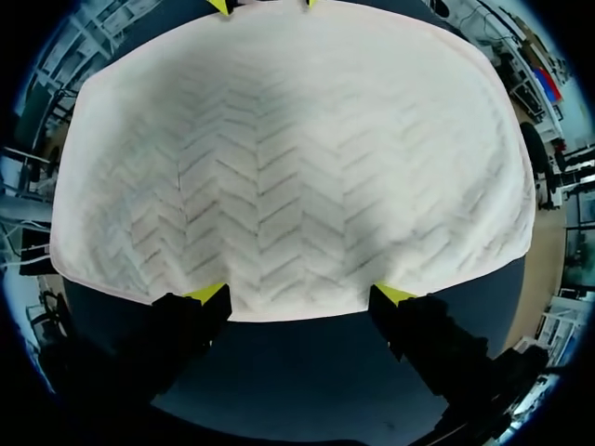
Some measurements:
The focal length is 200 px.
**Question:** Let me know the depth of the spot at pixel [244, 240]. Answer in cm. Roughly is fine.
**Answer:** 12

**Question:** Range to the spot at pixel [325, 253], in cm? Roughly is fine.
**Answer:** 11

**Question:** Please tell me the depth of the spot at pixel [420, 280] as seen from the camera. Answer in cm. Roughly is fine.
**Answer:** 11

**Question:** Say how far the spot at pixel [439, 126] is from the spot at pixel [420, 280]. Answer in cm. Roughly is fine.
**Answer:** 12

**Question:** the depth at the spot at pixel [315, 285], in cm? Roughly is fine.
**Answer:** 11

